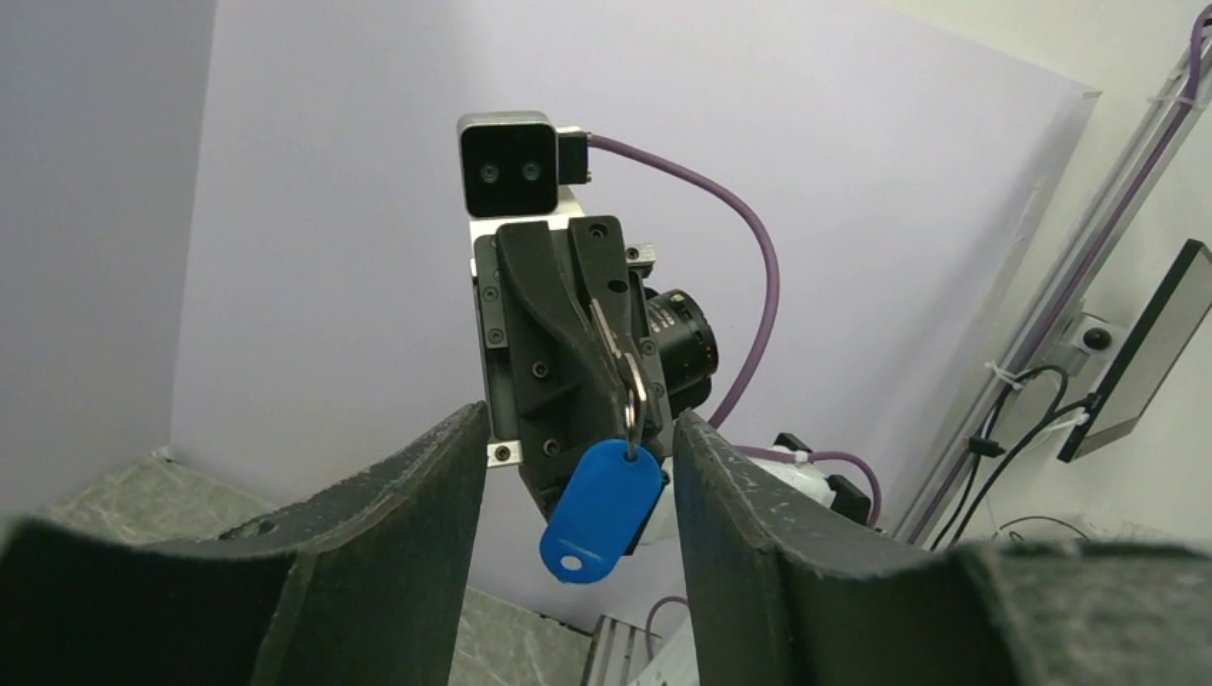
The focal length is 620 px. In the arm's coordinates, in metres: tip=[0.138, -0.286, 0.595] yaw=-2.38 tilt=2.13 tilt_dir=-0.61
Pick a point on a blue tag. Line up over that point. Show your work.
Blue tag: pixel (612, 492)
Going straight down, the gripper lands at: (547, 513)
Offset right in the image ≈ 0.014 m
Offset up in the image ≈ 0.003 m
Image right, in the arm's axes = (cos(yaw), sin(yaw)) = (cos(-2.38), sin(-2.38)) = (-0.724, -0.690)
Image up, in the arm's axes = (-sin(yaw), cos(yaw)) = (0.690, -0.724)
Move = offset right · image right + offset up · image up = 0.014 · (-0.724, -0.690) + 0.003 · (0.690, -0.724) = (-0.008, -0.012) m
Target = tip + move = (0.138, -0.286) + (-0.008, -0.012) = (0.130, -0.298) m
Length of the move = √((-0.008)² + (-0.012)²) = 0.014 m
Lined up already (within 0.02 m)? 0.014 < 0.02, so yes
